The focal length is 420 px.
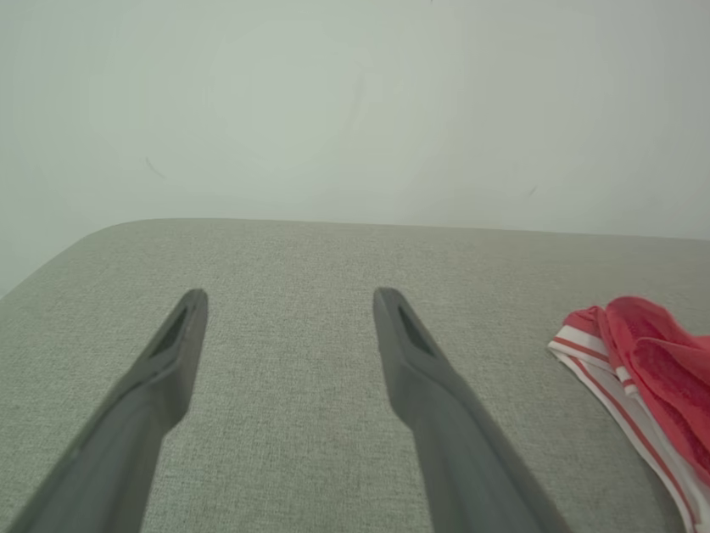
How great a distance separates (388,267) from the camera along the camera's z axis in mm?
386

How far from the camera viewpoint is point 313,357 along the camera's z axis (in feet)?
0.89

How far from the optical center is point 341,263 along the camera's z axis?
0.39 meters

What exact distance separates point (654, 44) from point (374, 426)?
63.8cm

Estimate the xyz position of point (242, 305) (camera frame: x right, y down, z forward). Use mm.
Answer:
(-89, 30, 320)

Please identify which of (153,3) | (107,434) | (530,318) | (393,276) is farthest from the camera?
(153,3)

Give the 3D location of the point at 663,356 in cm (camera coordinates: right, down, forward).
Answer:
(16.6, 4.9, 24.5)

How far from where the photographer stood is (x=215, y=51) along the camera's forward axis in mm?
561

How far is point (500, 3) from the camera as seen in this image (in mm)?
562

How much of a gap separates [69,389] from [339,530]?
0.19 m

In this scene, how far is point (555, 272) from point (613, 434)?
18.3 centimetres

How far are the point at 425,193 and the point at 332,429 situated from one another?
49.8 cm

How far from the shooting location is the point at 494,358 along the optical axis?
0.29 meters

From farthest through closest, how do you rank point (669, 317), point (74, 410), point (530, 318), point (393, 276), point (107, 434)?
point (393, 276), point (530, 318), point (669, 317), point (74, 410), point (107, 434)

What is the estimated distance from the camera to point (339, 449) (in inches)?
8.60

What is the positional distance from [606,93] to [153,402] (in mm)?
709

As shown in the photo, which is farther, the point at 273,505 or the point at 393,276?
the point at 393,276

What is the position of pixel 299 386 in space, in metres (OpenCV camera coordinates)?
(-0.034, 0.074, 0.251)

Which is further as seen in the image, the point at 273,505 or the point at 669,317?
the point at 669,317

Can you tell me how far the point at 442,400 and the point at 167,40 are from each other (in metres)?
0.64

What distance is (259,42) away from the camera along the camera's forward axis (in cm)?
56.1

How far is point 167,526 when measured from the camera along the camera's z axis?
174 mm

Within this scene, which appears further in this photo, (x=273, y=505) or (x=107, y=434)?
(x=273, y=505)
